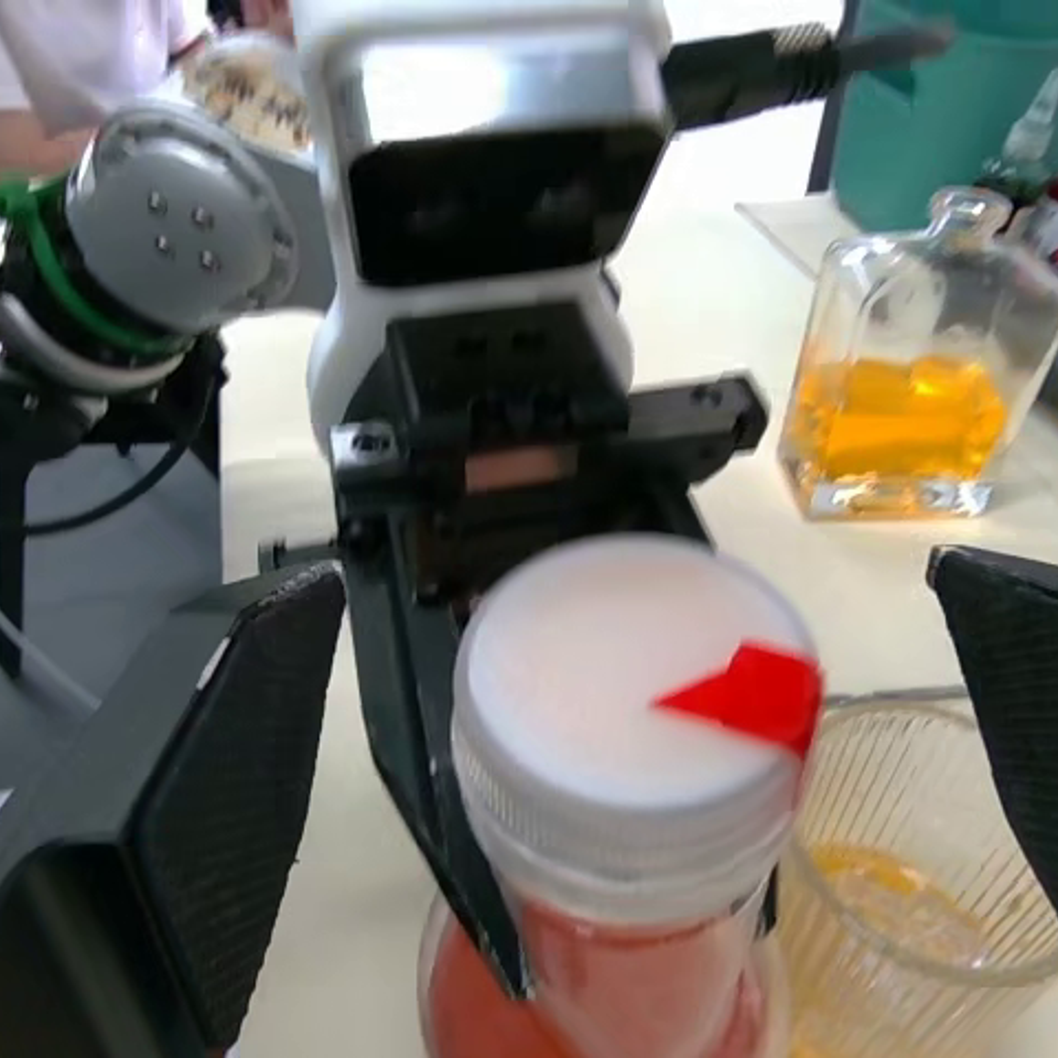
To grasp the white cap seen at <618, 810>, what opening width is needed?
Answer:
0.030 m
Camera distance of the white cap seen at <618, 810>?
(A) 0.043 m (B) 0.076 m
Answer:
(B)
